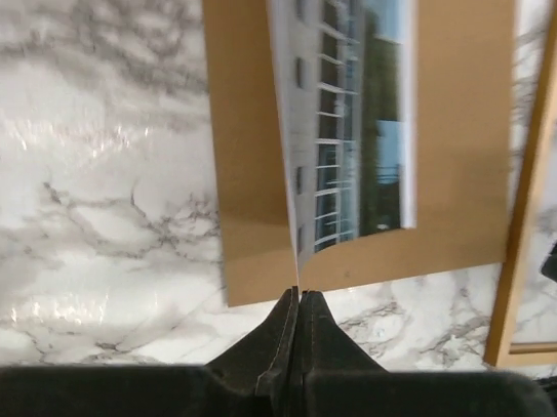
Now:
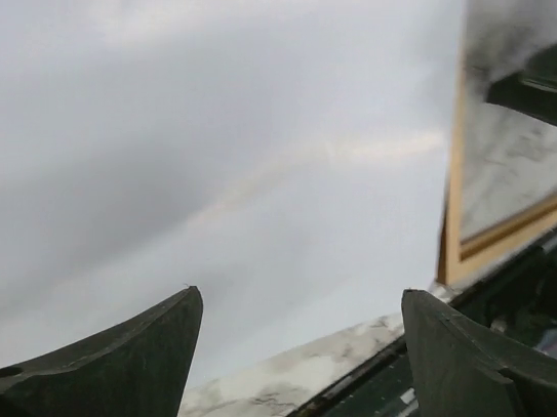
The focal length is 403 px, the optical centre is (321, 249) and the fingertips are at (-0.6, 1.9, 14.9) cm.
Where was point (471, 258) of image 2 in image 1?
[517, 355]
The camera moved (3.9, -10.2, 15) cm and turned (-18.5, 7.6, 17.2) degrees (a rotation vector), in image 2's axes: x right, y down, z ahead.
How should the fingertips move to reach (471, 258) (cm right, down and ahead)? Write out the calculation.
Same point in image 1: (517, 355)
Lens distortion: small
Without the rotation = (517, 355) rotated by (18.5, -7.6, -17.2) degrees = (455, 171)
Shift in y = 171 − 258 = -87 px
Pixels from centre = 171 − 249 = -78 px
Depth = (focal length × move down − pixels from centre × move ahead) / shift = (403 × (-10.2) − (-78) × 15) / (-87) = (-4110.6 − (-1170)) / (-87) = -2940.6 / (-87) = 33.8 cm
Right of the camera = (x − centre x) × depth / focal length = (471 − 321) × 33.8 / 403 = 12.6 cm
Down from the camera = (y − centre y) × depth / focal length = (258 − 249) × 33.8 / 403 = 0.8 cm
From the fingertips = (right, down, depth) − fingertips = (12.6, 0.8, 33.8) − (-0.6, 1.9, 14.9) = (13.2, -1.1, 18.9) cm
Between the fingers? no
